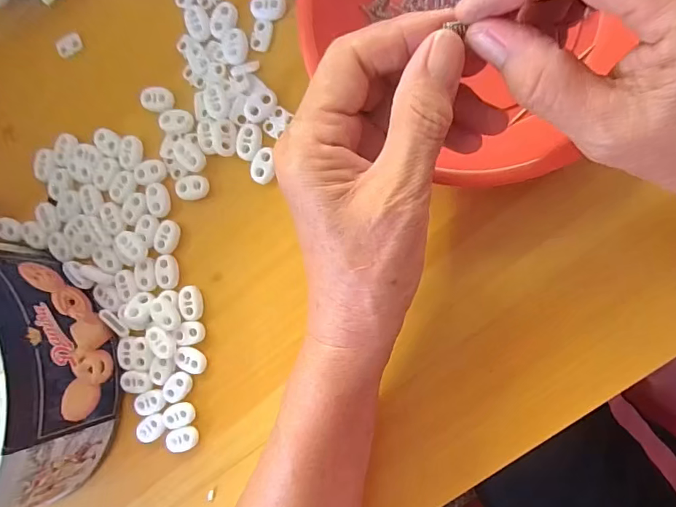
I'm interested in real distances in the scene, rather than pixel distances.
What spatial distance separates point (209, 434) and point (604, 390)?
0.25 metres

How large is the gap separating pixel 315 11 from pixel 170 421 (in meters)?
0.27

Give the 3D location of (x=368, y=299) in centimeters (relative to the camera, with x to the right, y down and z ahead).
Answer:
(1.3, 1.9, 18.1)

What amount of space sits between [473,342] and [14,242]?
32.2 cm

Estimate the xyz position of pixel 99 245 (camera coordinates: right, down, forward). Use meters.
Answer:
(-0.157, -0.003, 0.322)

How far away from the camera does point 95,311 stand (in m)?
0.32

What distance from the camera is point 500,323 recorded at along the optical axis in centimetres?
24.9

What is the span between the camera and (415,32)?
17.1 centimetres

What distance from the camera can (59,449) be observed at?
278mm

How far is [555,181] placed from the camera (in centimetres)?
24.3

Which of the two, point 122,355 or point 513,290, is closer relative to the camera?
point 513,290

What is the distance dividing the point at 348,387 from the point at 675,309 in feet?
0.59

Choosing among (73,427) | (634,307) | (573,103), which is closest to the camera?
(573,103)

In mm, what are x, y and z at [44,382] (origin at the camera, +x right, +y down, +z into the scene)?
(-164, 74, 268)

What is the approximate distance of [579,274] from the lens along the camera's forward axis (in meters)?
0.24

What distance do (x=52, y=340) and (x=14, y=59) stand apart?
202 millimetres

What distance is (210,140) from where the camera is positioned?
0.30 m

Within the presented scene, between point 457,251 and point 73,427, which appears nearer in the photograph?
point 457,251

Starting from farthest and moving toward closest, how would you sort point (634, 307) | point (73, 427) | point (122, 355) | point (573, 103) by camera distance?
1. point (122, 355)
2. point (73, 427)
3. point (634, 307)
4. point (573, 103)

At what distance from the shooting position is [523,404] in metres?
0.24

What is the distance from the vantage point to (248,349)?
0.30m

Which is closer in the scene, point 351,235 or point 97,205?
point 351,235

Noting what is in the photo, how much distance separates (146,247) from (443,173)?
198 millimetres
